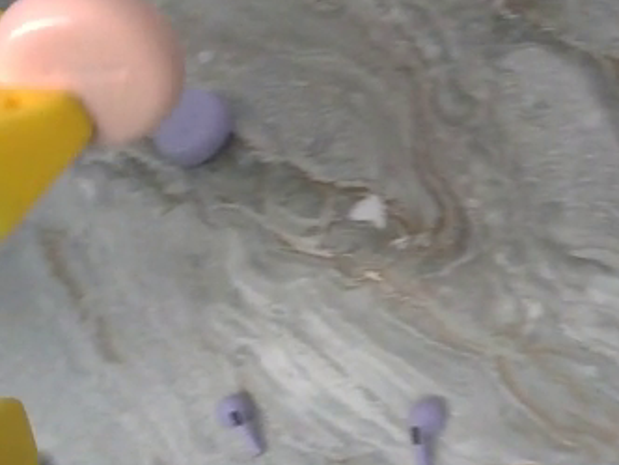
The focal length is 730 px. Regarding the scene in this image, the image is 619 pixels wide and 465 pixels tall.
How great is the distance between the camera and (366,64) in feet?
1.434

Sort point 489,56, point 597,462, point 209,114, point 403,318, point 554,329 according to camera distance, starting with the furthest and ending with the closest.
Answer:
1. point 209,114
2. point 489,56
3. point 403,318
4. point 554,329
5. point 597,462

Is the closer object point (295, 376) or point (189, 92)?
point (295, 376)

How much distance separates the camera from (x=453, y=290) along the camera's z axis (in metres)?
0.361

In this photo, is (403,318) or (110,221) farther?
(110,221)

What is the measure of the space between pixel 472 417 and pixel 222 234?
0.178m

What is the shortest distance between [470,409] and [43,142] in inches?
9.10

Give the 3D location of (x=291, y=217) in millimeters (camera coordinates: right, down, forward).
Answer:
(-9, -9, 417)

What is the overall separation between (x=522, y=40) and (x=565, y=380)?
0.190 m

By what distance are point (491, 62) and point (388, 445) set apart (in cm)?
21.2

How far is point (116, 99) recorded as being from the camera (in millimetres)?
189

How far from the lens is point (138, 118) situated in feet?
0.638

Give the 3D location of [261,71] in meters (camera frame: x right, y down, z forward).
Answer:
(-0.030, -0.104, 0.470)

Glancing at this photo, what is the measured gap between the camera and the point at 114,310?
443 mm

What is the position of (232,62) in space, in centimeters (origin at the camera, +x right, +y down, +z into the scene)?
(-5.1, -11.3, 48.3)

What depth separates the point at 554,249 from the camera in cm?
34.7

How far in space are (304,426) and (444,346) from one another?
79 millimetres

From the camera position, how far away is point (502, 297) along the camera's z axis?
0.350 metres

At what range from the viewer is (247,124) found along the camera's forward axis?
45.8cm

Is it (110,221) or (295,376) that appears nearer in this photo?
(295,376)

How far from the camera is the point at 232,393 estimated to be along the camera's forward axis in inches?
15.40

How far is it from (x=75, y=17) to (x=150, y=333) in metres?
0.275

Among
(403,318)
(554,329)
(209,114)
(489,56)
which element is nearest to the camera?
(554,329)
